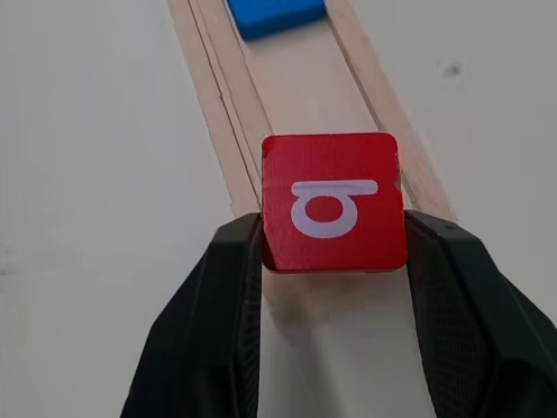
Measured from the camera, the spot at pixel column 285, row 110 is 14.1 centimeters away.
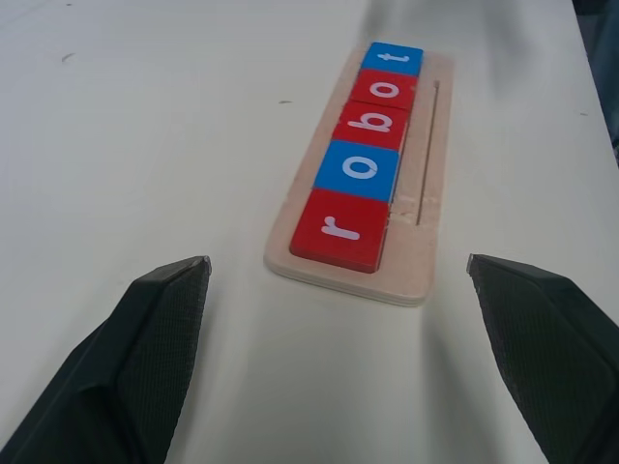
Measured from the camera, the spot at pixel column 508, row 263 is 8.8 centimeters away.
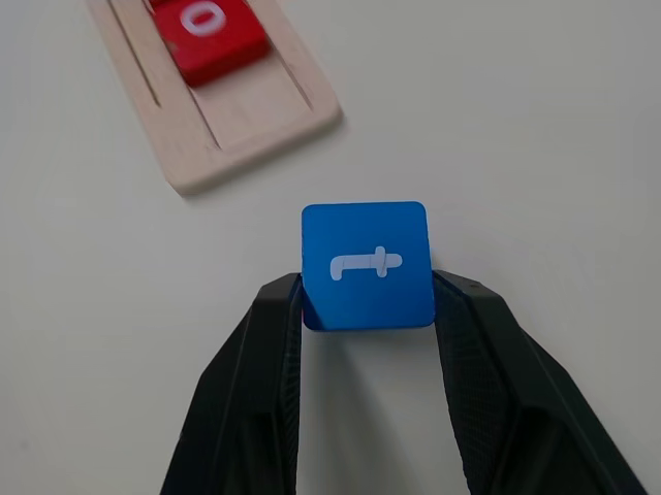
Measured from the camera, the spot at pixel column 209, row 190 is 13.3 centimeters away.
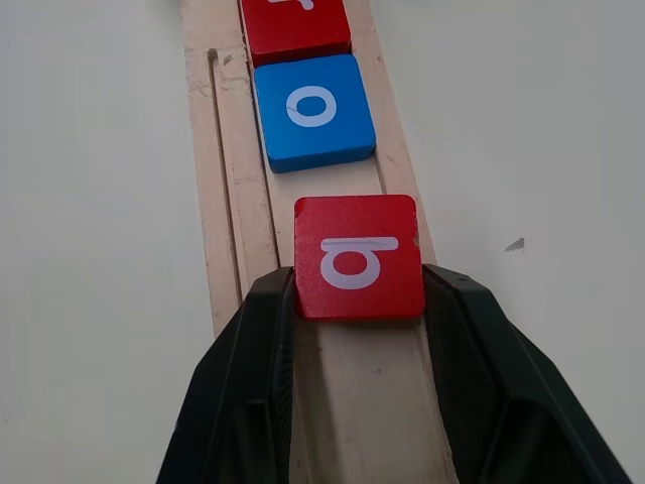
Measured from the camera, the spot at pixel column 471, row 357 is 6.9 centimeters away.
